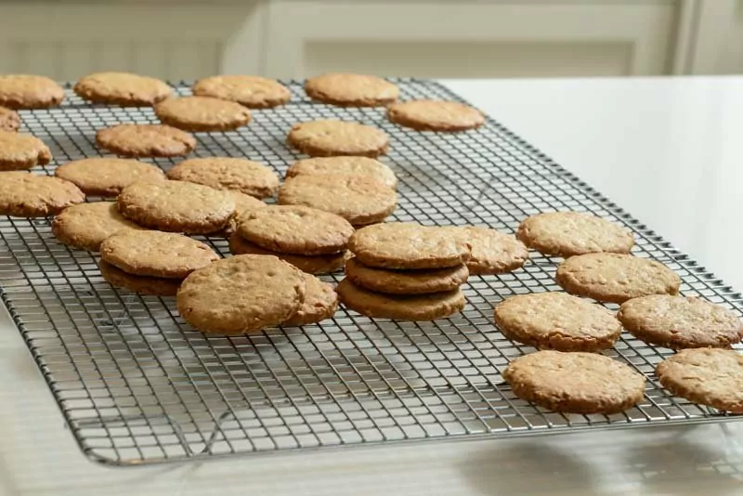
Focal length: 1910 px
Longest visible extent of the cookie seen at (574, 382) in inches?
about 2.7 inches
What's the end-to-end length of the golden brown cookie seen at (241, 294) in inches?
about 2.7 inches
